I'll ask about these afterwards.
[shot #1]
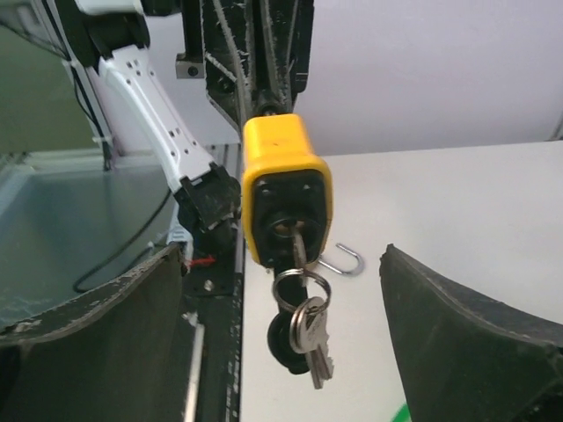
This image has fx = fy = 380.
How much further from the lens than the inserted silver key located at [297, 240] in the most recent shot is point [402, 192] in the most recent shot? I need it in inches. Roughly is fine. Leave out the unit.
23

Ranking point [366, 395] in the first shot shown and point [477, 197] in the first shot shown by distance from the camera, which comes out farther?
point [477, 197] in the first shot shown

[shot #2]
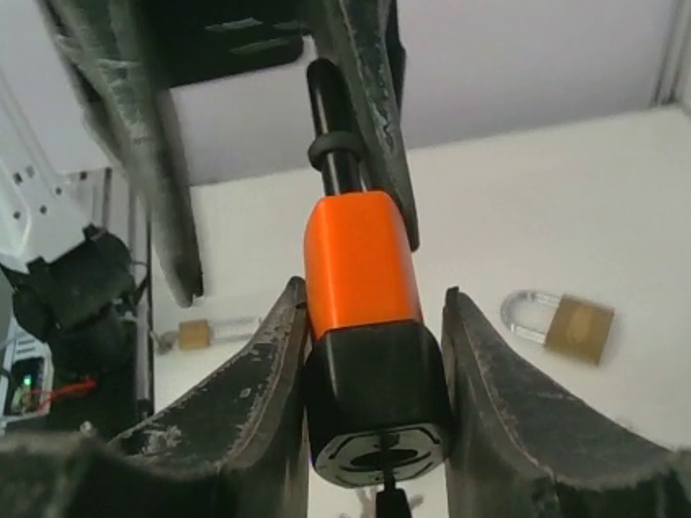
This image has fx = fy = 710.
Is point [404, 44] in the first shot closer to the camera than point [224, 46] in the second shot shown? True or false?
False.

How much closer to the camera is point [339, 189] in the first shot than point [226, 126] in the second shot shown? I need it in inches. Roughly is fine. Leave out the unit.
6

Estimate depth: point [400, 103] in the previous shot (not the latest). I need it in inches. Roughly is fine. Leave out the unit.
32

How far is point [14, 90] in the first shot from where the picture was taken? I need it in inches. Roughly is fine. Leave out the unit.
33

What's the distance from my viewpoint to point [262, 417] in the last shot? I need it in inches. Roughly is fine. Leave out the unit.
3

